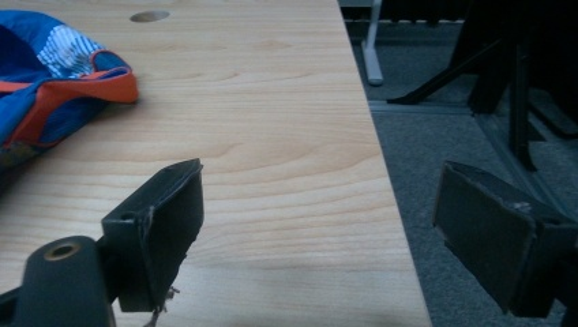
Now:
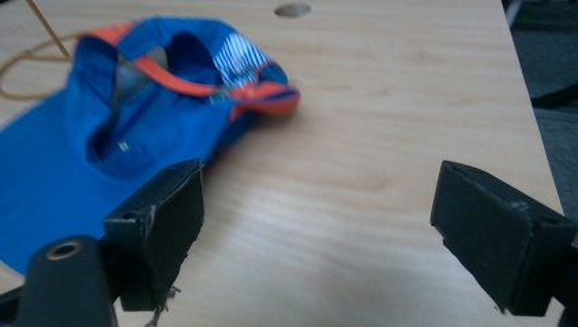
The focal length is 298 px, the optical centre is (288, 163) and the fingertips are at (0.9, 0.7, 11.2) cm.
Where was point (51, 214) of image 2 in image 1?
out of view
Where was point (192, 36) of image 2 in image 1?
[6, 30]
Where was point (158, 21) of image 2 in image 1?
out of view
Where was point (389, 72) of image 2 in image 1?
[239, 59]
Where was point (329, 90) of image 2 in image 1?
[180, 79]
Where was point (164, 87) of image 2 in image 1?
out of view
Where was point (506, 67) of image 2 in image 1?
[340, 45]
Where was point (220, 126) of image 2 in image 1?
[20, 105]
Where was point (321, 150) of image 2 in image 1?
[165, 131]
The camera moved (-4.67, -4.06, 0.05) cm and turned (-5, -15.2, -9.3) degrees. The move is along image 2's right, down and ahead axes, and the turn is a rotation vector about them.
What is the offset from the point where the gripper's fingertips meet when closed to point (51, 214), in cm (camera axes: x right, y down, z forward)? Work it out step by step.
Same point in image 1: out of view, so can't triangulate
Depth ~ 19.6 cm
Right of the camera ~ -15.8 cm
Down from the camera ~ 3.4 cm
From the fingertips = (right, down, depth) - fingertips = (-15.8, 3.4, 19.6) - (0.9, 0.7, 11.2) = (-16.7, 2.7, 8.4) cm
If I closed now, would that point be between the fingertips? no
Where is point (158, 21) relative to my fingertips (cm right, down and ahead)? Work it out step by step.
Same point in image 1: out of view, so can't triangulate
Depth ~ 27.2 cm
Right of the camera ~ -12.0 cm
Down from the camera ~ -13.1 cm
From the fingertips = (right, down, depth) - fingertips = (-12.0, -13.1, 27.2) - (0.9, 0.7, 11.2) = (-12.9, -13.8, 16.0) cm
If I closed now, would that point be between the fingertips? no
